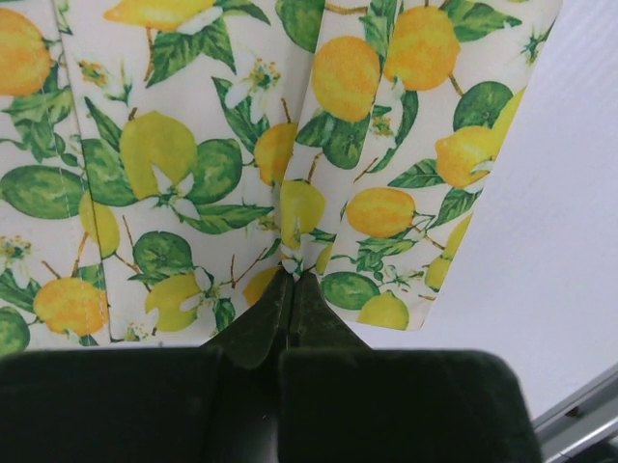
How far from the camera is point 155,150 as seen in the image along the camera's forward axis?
0.377ft

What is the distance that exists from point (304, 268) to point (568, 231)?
10.4cm

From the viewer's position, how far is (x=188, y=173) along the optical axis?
4.71 inches

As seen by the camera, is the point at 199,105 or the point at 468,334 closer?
the point at 199,105

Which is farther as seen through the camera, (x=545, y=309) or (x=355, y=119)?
(x=545, y=309)

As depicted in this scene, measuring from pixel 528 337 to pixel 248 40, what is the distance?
0.172 meters

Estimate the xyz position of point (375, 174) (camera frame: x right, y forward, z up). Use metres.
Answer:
(0.021, 0.125, 0.021)

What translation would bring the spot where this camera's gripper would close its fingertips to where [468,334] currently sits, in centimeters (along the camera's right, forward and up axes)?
(7.8, 2.3, -2.8)

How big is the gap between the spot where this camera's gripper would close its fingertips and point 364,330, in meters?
0.042

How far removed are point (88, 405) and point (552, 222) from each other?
0.522 ft

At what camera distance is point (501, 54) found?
0.109 metres

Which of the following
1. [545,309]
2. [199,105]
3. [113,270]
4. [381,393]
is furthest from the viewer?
[545,309]

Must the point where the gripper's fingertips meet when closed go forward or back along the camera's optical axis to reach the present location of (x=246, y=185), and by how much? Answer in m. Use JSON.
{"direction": "back", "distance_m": 0.026}

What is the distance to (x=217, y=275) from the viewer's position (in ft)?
0.456

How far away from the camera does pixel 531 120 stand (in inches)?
4.79

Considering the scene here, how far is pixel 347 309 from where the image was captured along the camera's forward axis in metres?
0.153

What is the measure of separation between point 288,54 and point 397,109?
36 mm

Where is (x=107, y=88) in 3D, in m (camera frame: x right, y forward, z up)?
(-0.057, 0.105, 0.042)

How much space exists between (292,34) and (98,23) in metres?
0.050

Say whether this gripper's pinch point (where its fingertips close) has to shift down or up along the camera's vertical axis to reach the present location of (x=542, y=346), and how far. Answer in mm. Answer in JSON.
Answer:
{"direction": "down", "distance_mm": 36}

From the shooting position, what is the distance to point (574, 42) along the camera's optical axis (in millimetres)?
110

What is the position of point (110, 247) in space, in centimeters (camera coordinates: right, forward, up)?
(-6.9, 12.9, -0.4)

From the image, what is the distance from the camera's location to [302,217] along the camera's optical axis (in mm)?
129

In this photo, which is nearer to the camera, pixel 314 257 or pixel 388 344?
pixel 314 257

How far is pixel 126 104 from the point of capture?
4.23 inches

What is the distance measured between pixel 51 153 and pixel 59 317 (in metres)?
0.064

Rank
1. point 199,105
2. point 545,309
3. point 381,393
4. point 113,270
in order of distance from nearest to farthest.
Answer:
point 381,393, point 199,105, point 113,270, point 545,309
